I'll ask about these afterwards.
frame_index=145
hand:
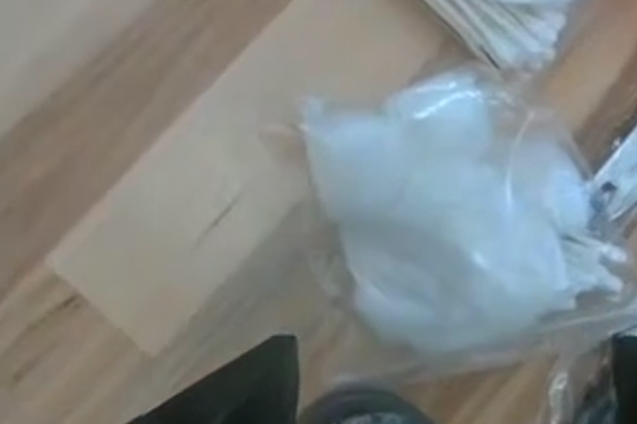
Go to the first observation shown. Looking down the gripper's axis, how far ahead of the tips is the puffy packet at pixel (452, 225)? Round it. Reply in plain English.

Approximately 6 cm.

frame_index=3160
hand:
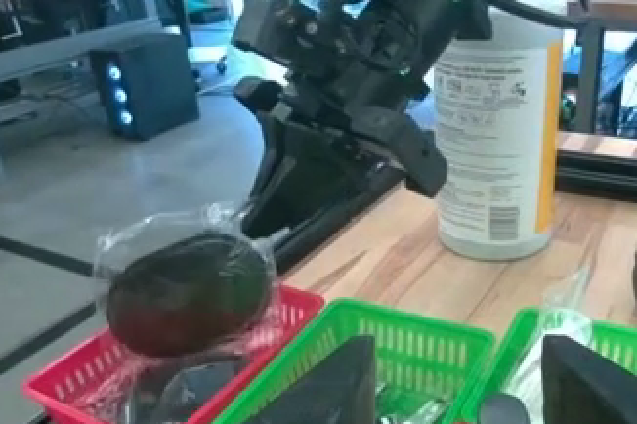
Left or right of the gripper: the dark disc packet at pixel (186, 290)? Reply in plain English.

It's left for the dark disc packet at pixel (186, 290).

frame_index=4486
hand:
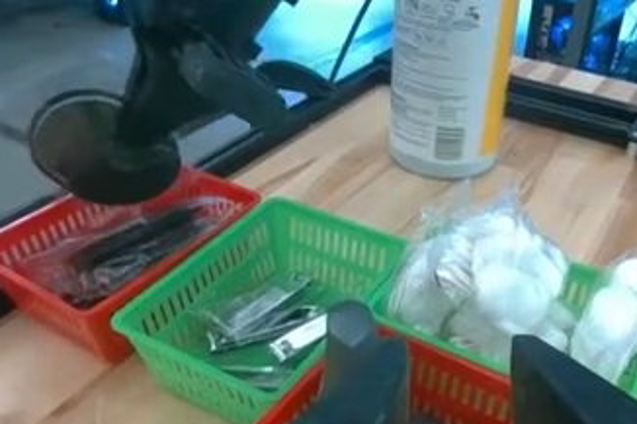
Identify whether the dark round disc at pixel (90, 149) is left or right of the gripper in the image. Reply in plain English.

Left, judging by the image.

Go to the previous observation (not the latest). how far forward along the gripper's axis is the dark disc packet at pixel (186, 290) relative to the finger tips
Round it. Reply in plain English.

24 cm.

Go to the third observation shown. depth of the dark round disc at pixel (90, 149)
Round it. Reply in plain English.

Roughly 39 cm.

